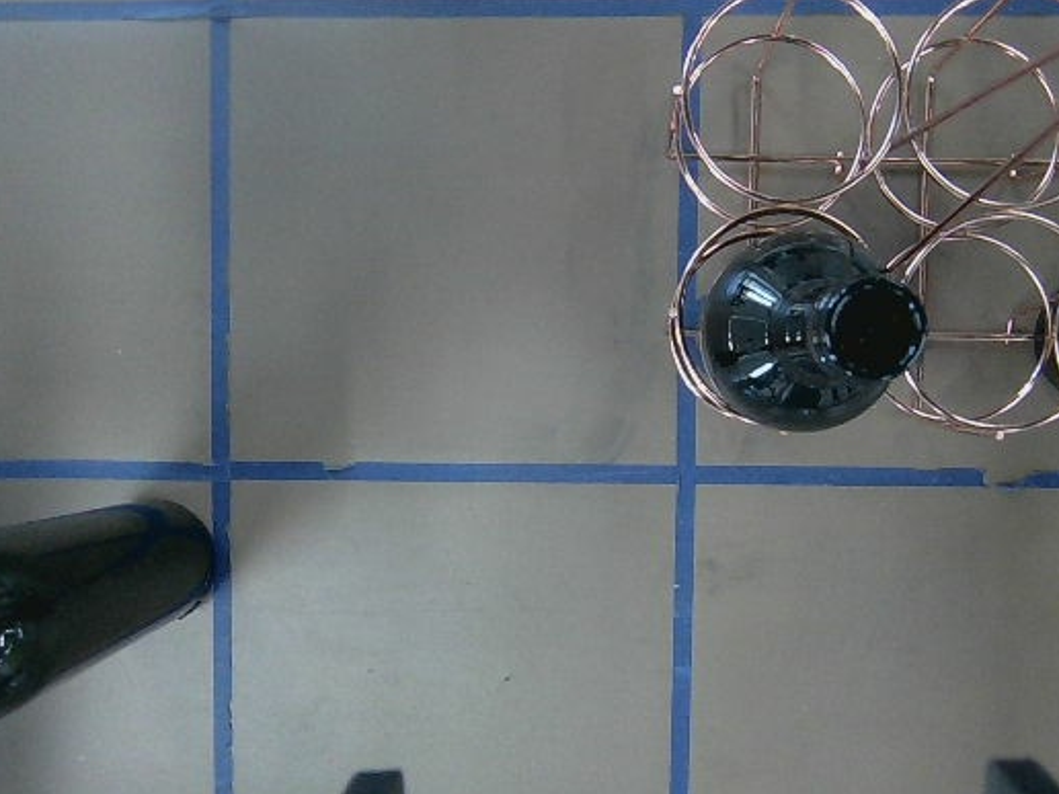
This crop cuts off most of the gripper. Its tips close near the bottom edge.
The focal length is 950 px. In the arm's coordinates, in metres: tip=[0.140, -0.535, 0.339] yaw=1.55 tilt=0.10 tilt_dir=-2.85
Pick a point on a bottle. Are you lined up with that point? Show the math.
Bottle: pixel (807, 333)
Where the gripper would land: (665, 550)
Offset right in the picture ≈ 0.038 m
Offset up in the picture ≈ 0.087 m
Picture right, in the arm's axes = (cos(yaw), sin(yaw)) = (cos(1.55), sin(1.55)) = (0.021, 1.000)
Picture up, in the arm's axes = (-sin(yaw), cos(yaw)) = (-1.000, 0.021)
Move = offset right × picture right + offset up × picture up = 0.038 × (0.021, 1.000) + 0.087 × (-1.000, 0.021) = (-0.086, 0.040) m
Goal = tip + move = (0.140, -0.535) + (-0.086, 0.040) = (0.054, -0.495) m
Distance to move = √((-0.086)² + 0.040²) = 0.095 m
Lined up (within 0.02 m)? 0.095 ≥ 0.02, so no
